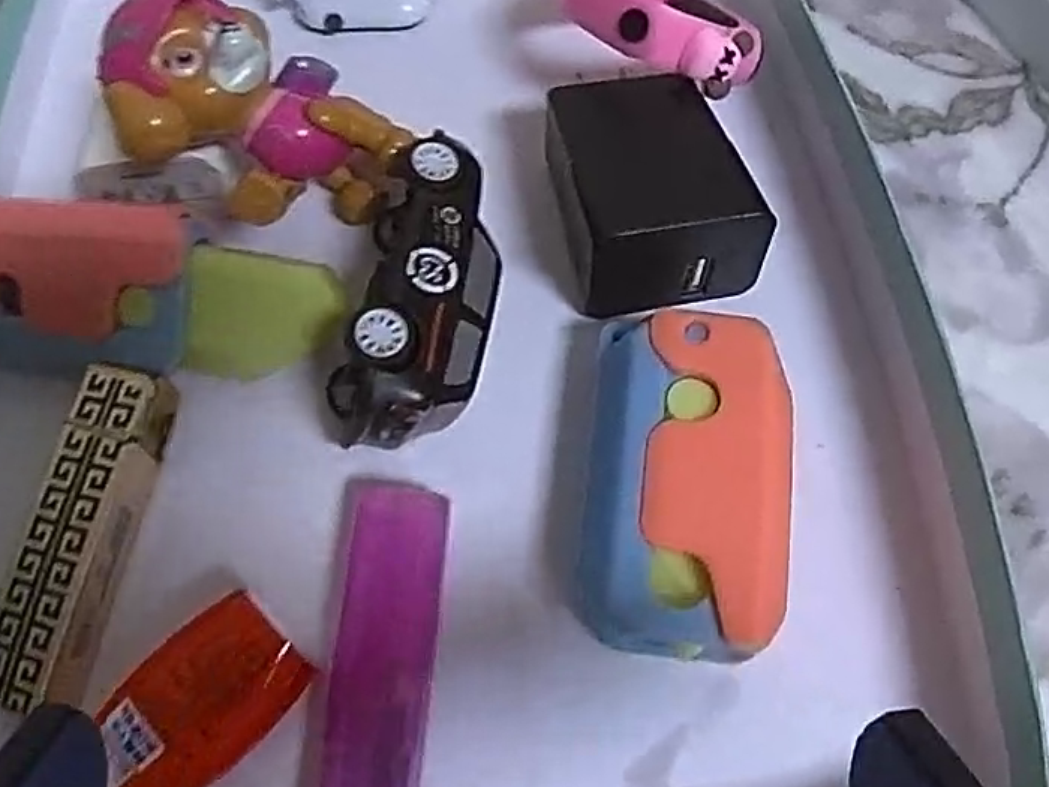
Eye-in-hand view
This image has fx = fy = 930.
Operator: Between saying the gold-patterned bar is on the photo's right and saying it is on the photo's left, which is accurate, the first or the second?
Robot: The second
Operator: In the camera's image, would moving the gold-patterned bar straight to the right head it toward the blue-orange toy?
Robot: Yes
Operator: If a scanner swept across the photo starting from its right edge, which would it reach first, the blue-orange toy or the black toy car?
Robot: The blue-orange toy
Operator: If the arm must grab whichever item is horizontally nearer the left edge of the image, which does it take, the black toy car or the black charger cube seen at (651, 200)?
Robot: The black toy car
